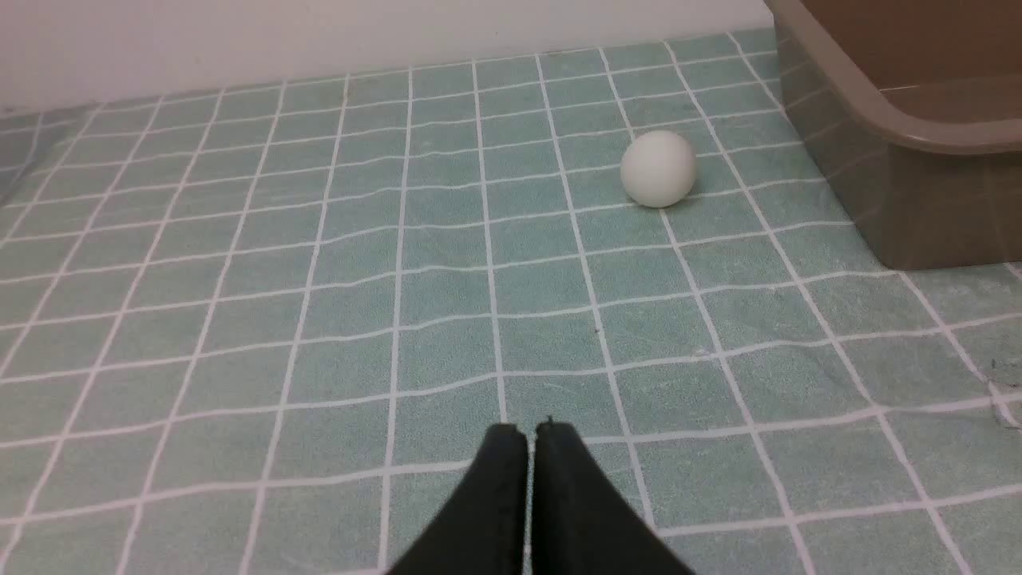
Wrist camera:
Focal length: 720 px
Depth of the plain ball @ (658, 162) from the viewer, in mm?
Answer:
Looks like 371 mm.
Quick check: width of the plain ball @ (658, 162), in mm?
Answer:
Somewhere near 39 mm.
